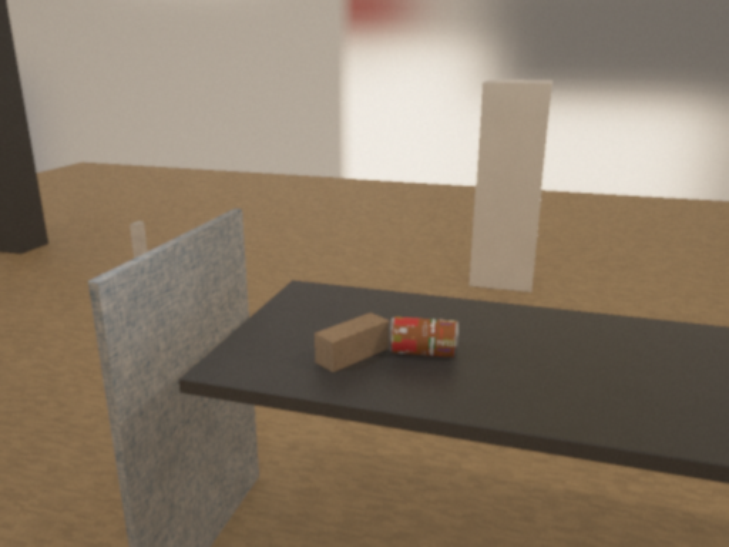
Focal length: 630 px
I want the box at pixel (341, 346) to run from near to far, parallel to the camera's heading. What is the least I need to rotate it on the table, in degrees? 47 deg
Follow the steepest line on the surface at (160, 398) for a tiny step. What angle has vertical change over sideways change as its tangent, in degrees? 90 deg
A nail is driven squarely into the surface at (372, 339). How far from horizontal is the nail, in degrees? 0 deg
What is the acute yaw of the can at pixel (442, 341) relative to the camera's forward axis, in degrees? 81 deg
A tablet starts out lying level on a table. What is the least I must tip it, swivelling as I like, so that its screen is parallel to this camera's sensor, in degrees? 70 deg
